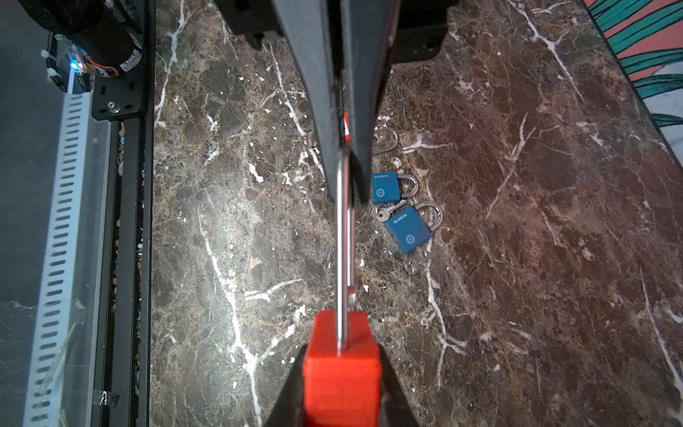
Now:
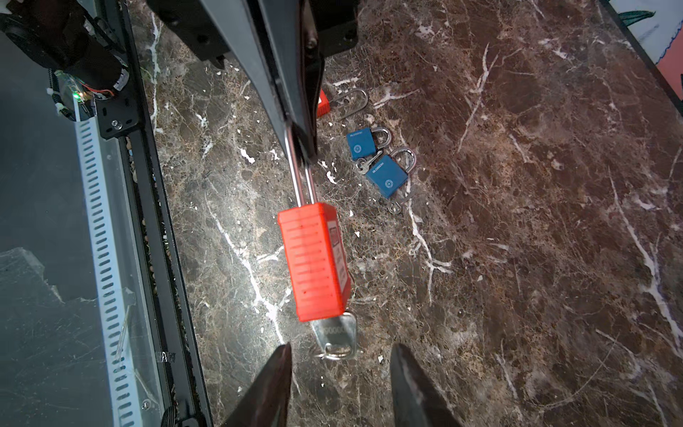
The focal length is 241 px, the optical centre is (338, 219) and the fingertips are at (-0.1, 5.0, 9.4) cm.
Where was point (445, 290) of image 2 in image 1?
[456, 375]
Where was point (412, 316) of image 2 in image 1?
[415, 400]
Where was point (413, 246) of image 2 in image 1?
[426, 315]
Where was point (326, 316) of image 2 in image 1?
out of view
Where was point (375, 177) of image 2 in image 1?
[395, 228]
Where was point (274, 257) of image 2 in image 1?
[265, 296]
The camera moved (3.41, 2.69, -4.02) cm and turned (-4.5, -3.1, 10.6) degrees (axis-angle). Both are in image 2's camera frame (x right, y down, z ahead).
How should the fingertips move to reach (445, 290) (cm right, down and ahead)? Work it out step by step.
Match in image 1: (456, 375)
Lens distortion: small
Without the rotation = (456, 375) rotated by (4.5, 3.1, -10.6) degrees = (492, 329)
Parallax in x = 492 - 445 = 47 px
Pixels from centre = 492 - 338 = 154 px
Depth = (focal length * move right - pixels from centre * move ahead) / parallax = (241 * 3.41 - 154 * (-4.02)) / 47 = (821.81 - (-619.08)) / 47 = 1440.89 / 47 = 30.7 cm
Right of the camera ≈ 13.5 cm
Down from the camera ≈ 8.5 cm
Offset = (right, down, depth) - fingertips = (13.5, 8.5, 30.7) - (-0.1, 5.0, 9.4) = (13.6, 3.5, 21.3) cm
Between the fingers? no
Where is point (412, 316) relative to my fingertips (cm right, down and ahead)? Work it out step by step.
Match in image 1: (415, 400)
Lens distortion: small
Without the rotation = (415, 400) rotated by (4.5, 3.1, -10.6) degrees = (455, 358)
Parallax in x = 455 - 412 = 43 px
Pixels from centre = 455 - 338 = 117 px
Depth = (focal length * move right - pixels from centre * move ahead) / parallax = (241 * 3.41 - 117 * (-4.02)) / 43 = (821.81 - (-470.34)) / 43 = 1292.15 / 43 = 30.1 cm
Right of the camera ≈ 9.1 cm
Down from the camera ≈ 11.3 cm
Offset = (right, down, depth) - fingertips = (9.1, 11.3, 30.1) - (-0.1, 5.0, 9.4) = (9.2, 6.3, 20.7) cm
Between the fingers? no
